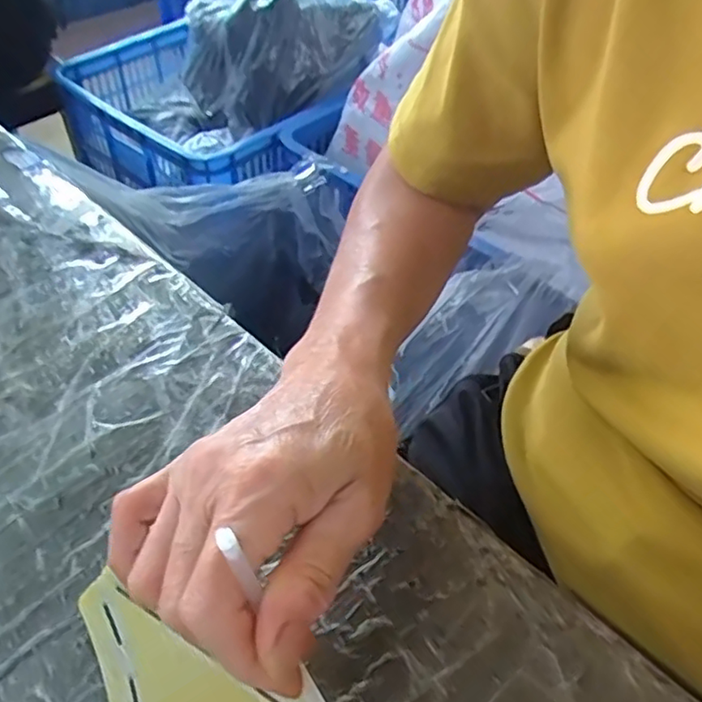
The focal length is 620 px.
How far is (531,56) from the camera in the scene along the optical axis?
0.267m

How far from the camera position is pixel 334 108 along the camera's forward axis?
91.0 cm

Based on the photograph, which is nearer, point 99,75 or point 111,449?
point 111,449

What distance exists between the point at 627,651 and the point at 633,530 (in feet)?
0.192

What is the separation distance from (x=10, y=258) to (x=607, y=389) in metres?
0.372

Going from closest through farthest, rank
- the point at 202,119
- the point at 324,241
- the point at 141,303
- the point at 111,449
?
the point at 111,449 → the point at 141,303 → the point at 324,241 → the point at 202,119

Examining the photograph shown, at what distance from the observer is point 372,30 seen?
0.925 meters

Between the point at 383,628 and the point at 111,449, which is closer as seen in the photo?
the point at 383,628

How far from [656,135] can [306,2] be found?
0.839 metres

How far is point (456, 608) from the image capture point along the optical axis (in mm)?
263

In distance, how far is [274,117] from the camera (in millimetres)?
936

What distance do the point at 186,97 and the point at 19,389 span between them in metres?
0.822

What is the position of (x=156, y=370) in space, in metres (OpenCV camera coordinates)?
(-0.108, 0.011, 0.342)

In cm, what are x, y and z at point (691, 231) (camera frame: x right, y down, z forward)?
(11.4, -4.0, 20.9)

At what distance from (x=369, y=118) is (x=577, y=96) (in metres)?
0.567

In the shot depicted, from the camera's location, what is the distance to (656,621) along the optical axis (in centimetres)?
28.9

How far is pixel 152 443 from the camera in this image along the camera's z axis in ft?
1.029

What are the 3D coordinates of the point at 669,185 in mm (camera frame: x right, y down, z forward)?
(109, -57, 212)

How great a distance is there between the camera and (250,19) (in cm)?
89.8

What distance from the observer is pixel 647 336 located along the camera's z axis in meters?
0.249

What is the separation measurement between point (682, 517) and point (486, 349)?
0.421 meters

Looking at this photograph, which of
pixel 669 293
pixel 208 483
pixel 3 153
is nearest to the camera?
pixel 208 483

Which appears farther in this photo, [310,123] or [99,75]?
[99,75]
